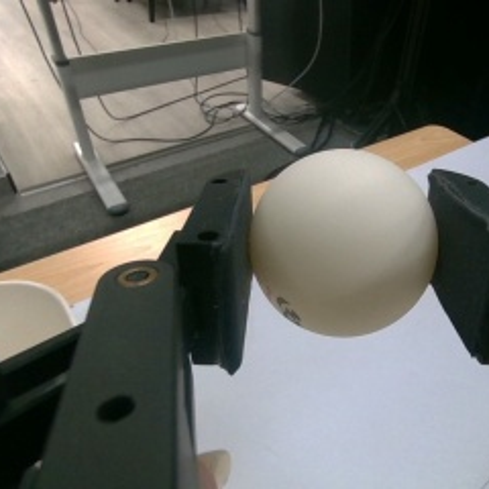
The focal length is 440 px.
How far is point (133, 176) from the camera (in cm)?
174.2
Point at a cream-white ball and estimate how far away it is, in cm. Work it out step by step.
Pixel: (345, 243)
Edges: (344, 149), (344, 337)
Span in the image = 337 - 149 = 188 px
True span ≈ 4.6 cm
Distance from the camera = focal length × true span / span in the image = 440 × 4.6 / 188 = 10.8 cm
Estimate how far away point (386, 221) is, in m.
0.10
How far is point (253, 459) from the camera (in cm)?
28.8
